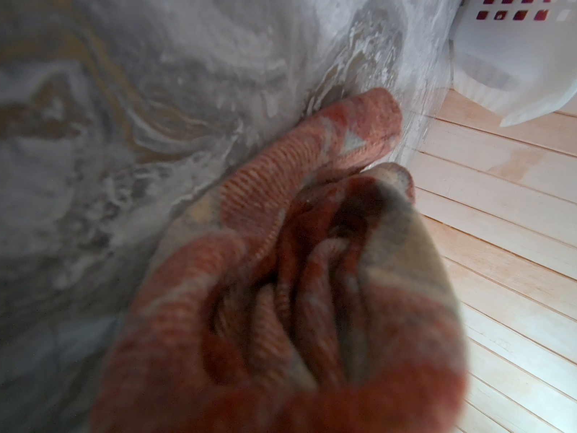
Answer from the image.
- I want to know how far the surface at (x=361, y=24) is from the camera.
- 0.098 m
- I want to know how far the surface at (x=354, y=86) is from the camera.
- 0.117 m
- I want to know how far the surface at (x=423, y=23) is from the camera.
- 0.165 m
- I want to know how far the surface at (x=461, y=218) is from the camera.
- 0.532 m
